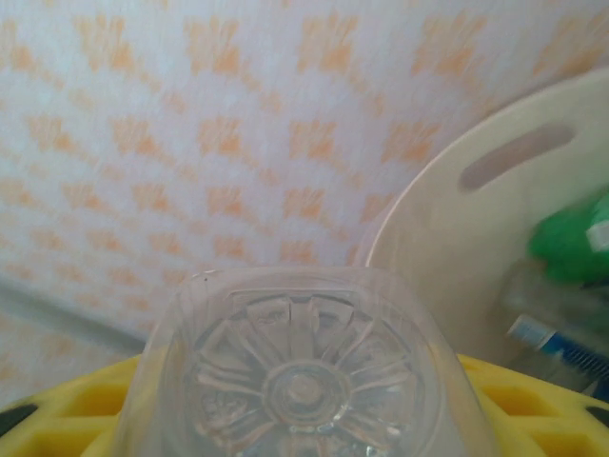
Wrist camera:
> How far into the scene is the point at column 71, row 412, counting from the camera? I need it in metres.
0.064 m
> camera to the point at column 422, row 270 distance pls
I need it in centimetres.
32.0 cm
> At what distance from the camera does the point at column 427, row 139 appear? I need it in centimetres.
35.5 cm
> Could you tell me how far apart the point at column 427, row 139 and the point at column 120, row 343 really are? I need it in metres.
0.732 m
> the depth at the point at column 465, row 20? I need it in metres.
0.272 m
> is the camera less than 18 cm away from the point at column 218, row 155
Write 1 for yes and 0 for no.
0
